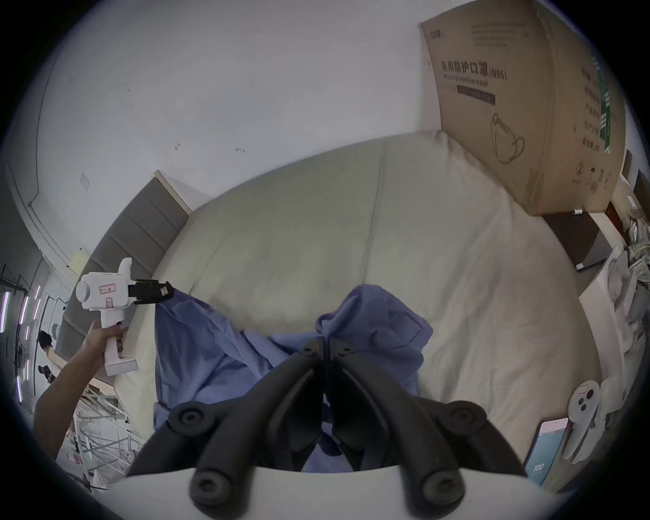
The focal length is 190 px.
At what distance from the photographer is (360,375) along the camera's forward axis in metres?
0.070

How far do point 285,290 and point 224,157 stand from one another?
84.8 centimetres

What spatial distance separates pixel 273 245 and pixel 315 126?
1.924 feet

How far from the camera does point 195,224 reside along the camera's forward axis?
32.99 inches

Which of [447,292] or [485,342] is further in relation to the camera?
[447,292]

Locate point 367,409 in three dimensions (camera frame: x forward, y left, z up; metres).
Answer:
(0.057, -0.016, -0.057)

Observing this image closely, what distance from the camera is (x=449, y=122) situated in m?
0.516

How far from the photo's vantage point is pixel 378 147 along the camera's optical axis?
0.624 meters

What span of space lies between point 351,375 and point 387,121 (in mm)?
884

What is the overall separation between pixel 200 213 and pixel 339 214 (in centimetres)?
88.0

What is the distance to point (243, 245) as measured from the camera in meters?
0.519

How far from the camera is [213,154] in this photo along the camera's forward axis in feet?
2.567

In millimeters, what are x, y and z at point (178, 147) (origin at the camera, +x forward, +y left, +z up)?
(724, 794, 611)

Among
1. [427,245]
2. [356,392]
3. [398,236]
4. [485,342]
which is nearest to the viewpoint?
[356,392]

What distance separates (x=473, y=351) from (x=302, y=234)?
409 millimetres

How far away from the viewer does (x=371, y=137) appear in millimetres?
705

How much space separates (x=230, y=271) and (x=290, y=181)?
1.334 ft

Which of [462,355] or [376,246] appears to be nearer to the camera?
[462,355]

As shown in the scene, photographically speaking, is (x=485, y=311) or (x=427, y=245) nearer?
(x=485, y=311)

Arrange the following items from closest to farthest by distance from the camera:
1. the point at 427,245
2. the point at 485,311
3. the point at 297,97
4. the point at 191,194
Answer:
the point at 485,311 → the point at 427,245 → the point at 297,97 → the point at 191,194

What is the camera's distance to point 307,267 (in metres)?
0.382

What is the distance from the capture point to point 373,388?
6.1 cm

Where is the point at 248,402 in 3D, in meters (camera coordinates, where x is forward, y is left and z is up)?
(0.051, 0.027, -0.050)
